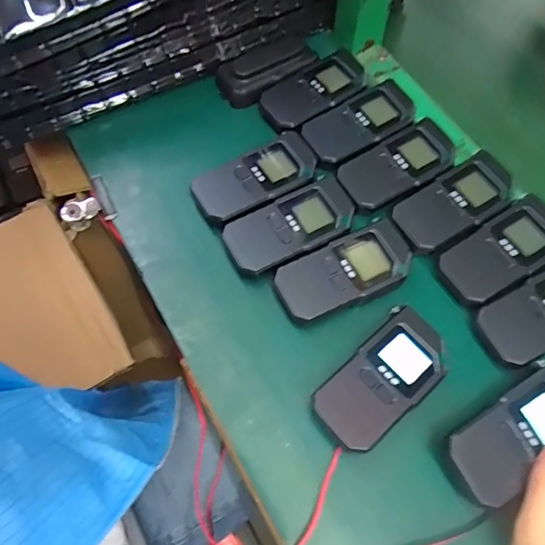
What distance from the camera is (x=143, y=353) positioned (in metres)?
0.737

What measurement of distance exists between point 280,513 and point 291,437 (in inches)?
2.01

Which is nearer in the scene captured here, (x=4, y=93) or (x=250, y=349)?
(x=250, y=349)

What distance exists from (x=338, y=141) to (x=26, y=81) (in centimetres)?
28.2

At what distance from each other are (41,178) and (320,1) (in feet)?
1.127

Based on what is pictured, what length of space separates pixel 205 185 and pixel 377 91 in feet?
0.649

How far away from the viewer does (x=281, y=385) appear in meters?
0.342

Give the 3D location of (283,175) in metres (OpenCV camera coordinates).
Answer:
(0.010, -0.087, 0.410)

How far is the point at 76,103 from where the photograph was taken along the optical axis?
43.5 cm

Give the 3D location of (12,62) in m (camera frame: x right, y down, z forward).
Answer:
(-0.217, -0.174, 0.387)

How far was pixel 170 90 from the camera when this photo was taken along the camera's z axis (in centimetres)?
47.4

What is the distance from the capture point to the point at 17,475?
20.8 centimetres

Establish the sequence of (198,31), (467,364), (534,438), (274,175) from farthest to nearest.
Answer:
(198,31) > (274,175) > (467,364) > (534,438)

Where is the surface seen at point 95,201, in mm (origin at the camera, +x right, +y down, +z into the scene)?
(-162, -64, 419)

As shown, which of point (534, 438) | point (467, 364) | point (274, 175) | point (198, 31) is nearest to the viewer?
point (534, 438)

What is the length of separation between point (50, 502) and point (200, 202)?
0.256 m

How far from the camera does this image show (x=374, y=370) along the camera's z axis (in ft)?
1.081

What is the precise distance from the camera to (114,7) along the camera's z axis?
15.63 inches

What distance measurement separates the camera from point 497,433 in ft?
1.011

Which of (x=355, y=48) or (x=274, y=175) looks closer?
(x=274, y=175)

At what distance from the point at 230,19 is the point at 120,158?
6.95 inches

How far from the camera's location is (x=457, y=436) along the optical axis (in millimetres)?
305

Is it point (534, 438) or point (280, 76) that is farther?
point (280, 76)
